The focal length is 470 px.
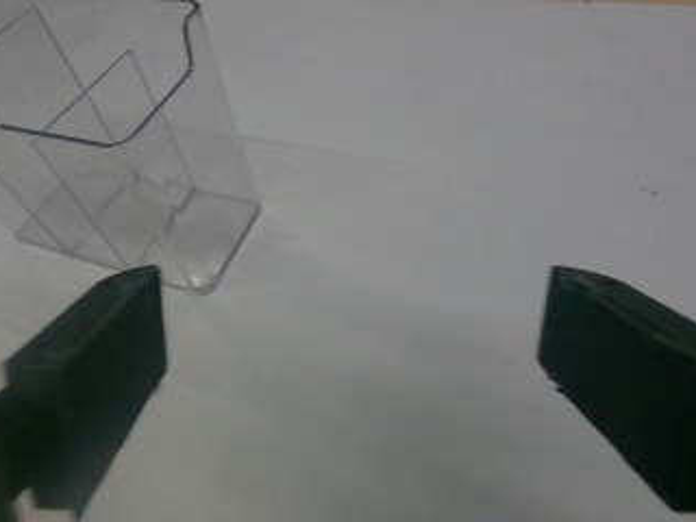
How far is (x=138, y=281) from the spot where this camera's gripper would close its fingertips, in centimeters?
4.8

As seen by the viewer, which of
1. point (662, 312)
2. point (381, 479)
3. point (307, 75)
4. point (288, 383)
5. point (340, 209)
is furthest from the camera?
point (307, 75)

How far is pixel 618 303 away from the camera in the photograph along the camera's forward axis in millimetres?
79

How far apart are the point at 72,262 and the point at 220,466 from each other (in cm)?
13.2

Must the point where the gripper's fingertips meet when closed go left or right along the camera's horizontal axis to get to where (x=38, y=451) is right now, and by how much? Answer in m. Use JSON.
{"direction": "left", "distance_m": 0.040}

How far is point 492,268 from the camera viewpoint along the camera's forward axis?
20.5 centimetres

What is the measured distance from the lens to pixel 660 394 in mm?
70

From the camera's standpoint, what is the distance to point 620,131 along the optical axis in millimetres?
247

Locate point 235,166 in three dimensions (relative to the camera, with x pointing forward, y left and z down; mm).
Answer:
(204, 50, -42)

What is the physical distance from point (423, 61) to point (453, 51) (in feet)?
0.069

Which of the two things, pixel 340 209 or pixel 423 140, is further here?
pixel 423 140

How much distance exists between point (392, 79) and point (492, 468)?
0.733 feet

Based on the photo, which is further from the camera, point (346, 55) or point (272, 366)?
point (346, 55)

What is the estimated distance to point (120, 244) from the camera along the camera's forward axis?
0.192 metres

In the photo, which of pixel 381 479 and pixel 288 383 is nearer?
pixel 381 479

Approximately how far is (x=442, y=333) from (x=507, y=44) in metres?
0.206

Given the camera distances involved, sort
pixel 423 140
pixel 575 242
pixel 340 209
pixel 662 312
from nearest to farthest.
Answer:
pixel 662 312 < pixel 575 242 < pixel 340 209 < pixel 423 140

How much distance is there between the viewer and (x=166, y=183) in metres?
0.159

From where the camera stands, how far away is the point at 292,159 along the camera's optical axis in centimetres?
25.6

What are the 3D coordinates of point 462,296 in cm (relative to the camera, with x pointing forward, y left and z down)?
(19.8, -4.6, 1.5)

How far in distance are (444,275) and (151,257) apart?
12.5 cm

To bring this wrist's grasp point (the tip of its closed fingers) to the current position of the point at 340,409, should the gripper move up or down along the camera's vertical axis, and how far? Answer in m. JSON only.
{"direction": "down", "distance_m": 0.048}

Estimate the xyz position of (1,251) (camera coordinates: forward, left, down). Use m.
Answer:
(0.234, 0.184, -0.005)

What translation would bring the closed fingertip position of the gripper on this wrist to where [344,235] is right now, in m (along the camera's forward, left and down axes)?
(0.109, 0.001, -0.018)

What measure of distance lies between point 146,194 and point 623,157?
0.712ft

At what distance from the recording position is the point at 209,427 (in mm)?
171

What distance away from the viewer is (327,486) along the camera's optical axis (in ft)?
0.516
